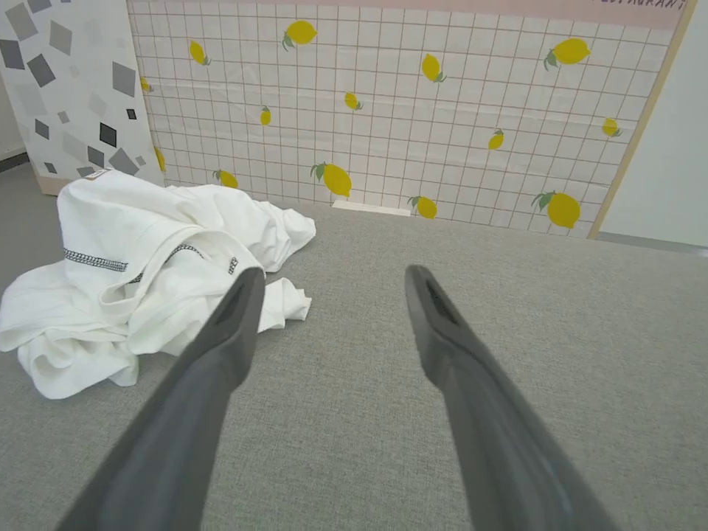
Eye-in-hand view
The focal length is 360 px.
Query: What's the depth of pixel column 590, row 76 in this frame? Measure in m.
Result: 0.777 meters from the camera.
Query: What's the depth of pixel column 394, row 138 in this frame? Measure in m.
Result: 0.912 meters from the camera.
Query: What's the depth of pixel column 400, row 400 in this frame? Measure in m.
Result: 0.249 meters from the camera.
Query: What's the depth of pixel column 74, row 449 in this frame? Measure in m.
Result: 0.207 meters from the camera.
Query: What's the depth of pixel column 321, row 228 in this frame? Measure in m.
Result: 0.447 meters from the camera.
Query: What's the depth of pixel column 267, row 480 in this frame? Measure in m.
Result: 0.205 meters from the camera.
